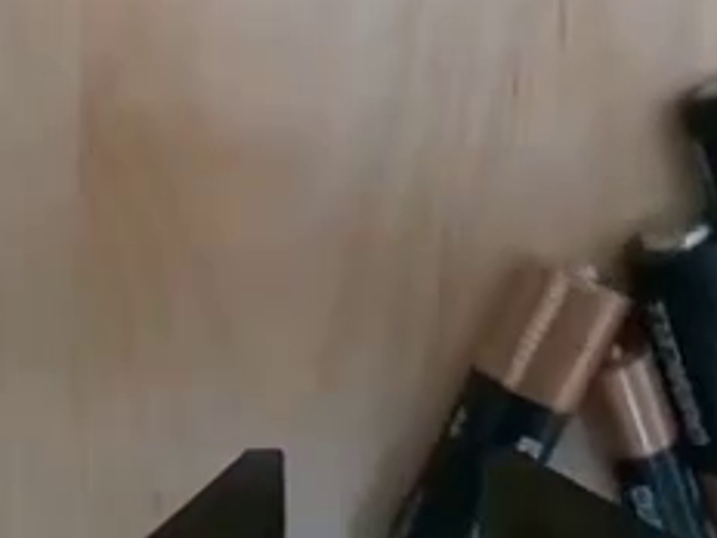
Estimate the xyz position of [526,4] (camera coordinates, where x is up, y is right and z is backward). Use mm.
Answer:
(32, 20, -125)

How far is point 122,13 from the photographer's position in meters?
0.115

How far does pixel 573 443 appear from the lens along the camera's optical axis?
0.136m

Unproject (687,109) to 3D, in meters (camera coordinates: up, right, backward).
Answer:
(0.020, 0.041, -0.130)

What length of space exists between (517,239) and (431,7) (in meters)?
0.031

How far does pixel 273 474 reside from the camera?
9.6 centimetres

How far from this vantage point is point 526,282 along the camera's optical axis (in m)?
0.129

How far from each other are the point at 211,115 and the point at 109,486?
0.160ft

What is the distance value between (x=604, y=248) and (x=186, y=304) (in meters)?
0.055

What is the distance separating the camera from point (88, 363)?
12.2 centimetres

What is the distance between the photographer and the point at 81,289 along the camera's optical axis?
12.0 cm

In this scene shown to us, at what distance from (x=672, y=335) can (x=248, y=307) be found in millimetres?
54

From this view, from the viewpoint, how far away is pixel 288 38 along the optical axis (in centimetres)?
11.9

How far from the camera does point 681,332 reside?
0.128 metres

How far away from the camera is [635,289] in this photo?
0.438 ft

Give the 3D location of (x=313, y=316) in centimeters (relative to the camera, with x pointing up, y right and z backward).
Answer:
(-0.6, -0.6, -12.7)

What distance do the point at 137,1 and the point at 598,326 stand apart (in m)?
0.067

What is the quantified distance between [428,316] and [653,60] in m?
0.043
